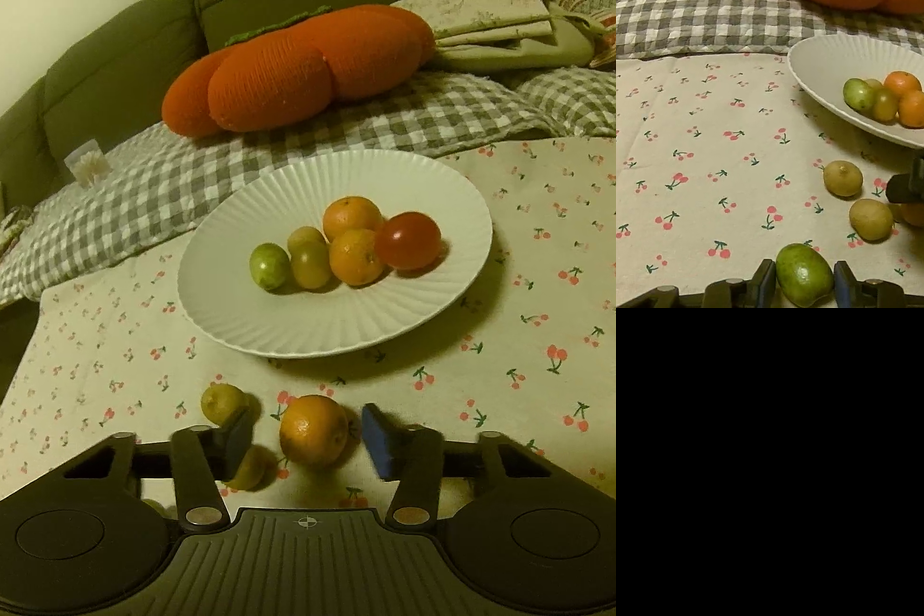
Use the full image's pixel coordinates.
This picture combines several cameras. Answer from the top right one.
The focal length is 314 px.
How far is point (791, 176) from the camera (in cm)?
22.4
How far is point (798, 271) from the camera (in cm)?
14.5
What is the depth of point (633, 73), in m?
0.307
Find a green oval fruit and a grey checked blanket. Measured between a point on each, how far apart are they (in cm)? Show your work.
Green oval fruit: pixel (805, 280), depth ~ 14.3 cm
Grey checked blanket: pixel (654, 21), depth ~ 31.6 cm
Difference in the image plane ~ 31.7 cm
Depth difference = 31.6 - 14.3 = 17.3 cm
Straight-line distance = sqrt(difference in the image plane**2 + depth difference**2) = sqrt(31.7**2 + 17.3**2) = 36.1 cm
